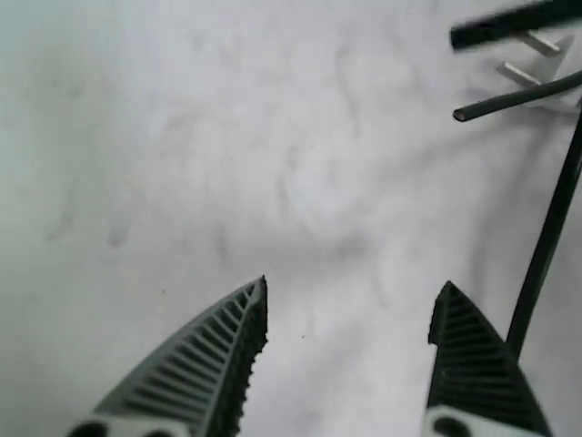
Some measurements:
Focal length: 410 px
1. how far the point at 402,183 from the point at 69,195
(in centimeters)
~11.8 cm
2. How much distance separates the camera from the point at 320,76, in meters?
~0.139 m
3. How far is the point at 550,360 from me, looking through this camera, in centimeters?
~13.7 cm
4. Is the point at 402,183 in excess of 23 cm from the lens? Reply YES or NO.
NO
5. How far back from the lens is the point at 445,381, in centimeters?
~8.4 cm
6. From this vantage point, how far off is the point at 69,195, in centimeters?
~15.2 cm
